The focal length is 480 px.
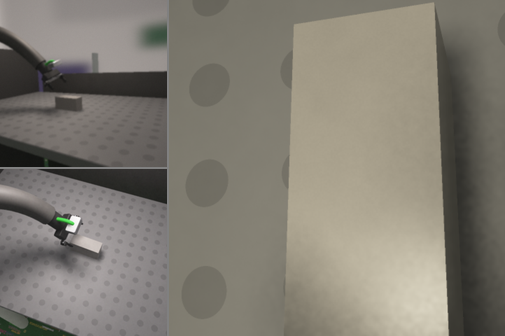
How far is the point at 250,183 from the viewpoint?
0.26 metres

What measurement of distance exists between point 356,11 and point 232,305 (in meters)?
0.17

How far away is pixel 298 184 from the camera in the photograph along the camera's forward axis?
0.576 ft

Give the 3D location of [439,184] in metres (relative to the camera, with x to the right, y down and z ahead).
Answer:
(0.034, 0.005, 0.159)

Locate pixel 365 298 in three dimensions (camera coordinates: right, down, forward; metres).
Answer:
(0.009, 0.043, 0.159)

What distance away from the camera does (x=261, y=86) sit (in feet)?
0.88

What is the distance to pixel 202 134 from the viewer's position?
0.27 metres

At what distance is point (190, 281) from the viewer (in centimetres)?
25.5

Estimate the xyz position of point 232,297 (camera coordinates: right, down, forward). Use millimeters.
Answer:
(-53, 65, 246)

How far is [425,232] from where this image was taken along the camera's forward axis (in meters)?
0.16

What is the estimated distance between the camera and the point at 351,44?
18.2 cm

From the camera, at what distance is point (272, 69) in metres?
0.27

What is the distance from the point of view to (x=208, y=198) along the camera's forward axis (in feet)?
0.86
